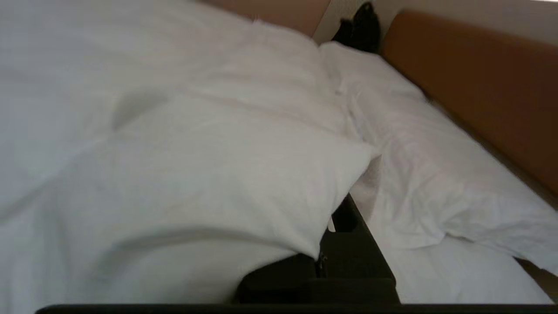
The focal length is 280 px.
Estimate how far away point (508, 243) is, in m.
0.596
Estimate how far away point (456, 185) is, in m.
0.569
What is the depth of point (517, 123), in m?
0.782
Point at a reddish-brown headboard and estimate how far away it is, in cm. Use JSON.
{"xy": [483, 82], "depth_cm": 93.0}
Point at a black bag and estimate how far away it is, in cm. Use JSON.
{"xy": [359, 25], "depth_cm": 190.1}
